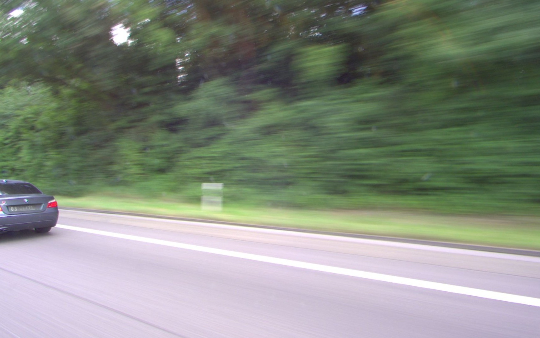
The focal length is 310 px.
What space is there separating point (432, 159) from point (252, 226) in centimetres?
590

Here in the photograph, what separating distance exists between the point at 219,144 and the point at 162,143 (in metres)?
3.80

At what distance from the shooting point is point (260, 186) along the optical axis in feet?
41.6

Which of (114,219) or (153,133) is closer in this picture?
(114,219)

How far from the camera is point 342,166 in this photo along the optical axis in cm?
1080

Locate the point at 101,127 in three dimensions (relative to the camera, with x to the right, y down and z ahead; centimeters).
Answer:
(-1104, -263, 1969)

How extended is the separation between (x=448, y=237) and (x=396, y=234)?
3.51 feet

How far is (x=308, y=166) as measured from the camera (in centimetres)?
1162

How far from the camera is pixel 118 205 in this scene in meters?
13.3

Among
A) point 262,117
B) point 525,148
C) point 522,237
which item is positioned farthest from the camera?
point 262,117

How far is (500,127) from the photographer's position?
934 centimetres

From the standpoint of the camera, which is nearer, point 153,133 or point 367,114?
point 367,114

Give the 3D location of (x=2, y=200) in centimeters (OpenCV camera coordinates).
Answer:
(-524, 59, 580)

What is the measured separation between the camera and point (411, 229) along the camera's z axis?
7.88 meters

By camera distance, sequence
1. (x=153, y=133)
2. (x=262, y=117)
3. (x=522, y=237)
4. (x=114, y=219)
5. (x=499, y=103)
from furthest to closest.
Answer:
(x=153, y=133) → (x=262, y=117) → (x=114, y=219) → (x=499, y=103) → (x=522, y=237)

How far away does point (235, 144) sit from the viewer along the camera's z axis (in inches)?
547

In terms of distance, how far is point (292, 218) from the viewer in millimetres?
9333

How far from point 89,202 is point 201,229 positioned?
9256 mm

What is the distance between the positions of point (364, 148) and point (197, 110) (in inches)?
300

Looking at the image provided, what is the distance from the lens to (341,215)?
992 cm

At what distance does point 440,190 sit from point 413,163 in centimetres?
110

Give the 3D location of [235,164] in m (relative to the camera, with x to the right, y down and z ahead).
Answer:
(-1.57, -0.21, 13.69)
